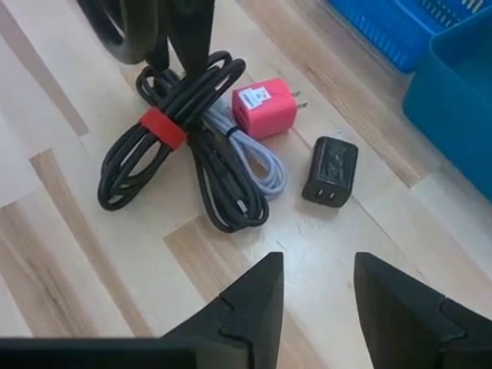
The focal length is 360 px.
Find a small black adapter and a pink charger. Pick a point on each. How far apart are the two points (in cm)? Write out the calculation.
Small black adapter: at (331, 170), depth: about 24.8 cm
Pink charger: at (266, 108), depth: about 26.0 cm
Offset in the image plane: about 6.4 cm
Depth offset = 26.0 - 24.8 = 1.2 cm
Straight-line distance = sqrt(offset in the image plane^2 + depth offset^2) = sqrt(6.4^2 + 1.2^2) = 6.5 cm
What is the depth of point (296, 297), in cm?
23.9
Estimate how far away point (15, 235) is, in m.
0.225
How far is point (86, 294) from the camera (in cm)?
21.8
